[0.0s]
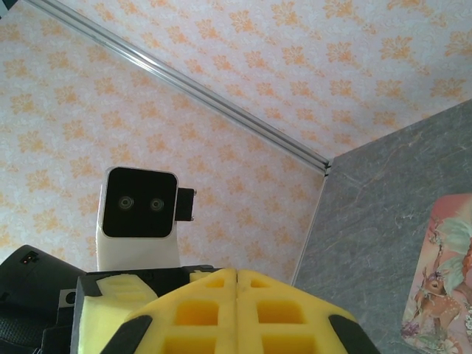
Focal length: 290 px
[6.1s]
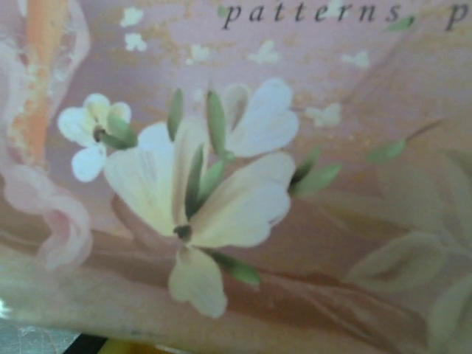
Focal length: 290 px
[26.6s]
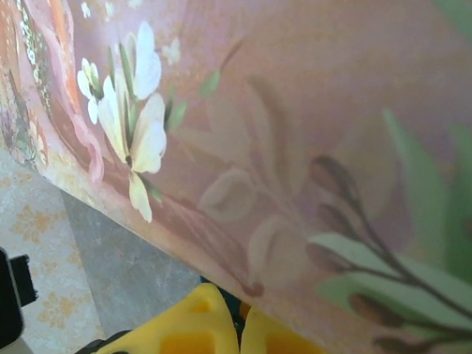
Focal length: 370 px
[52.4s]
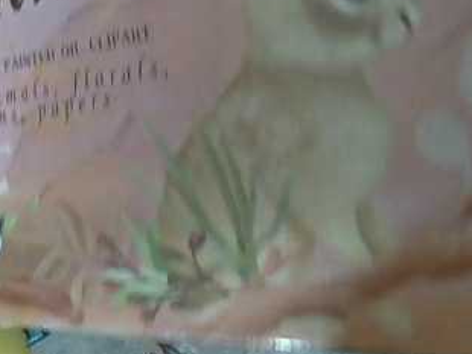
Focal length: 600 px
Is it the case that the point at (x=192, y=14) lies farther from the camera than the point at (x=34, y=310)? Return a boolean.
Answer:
false
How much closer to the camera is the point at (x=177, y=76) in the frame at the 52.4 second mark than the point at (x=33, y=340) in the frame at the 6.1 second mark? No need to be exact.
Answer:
0.04 metres
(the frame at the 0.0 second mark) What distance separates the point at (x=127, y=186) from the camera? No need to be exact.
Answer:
0.17 metres
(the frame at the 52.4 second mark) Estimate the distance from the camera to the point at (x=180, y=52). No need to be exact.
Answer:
0.10 metres
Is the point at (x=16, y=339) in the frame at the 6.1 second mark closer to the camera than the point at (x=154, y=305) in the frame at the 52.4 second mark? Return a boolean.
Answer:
false
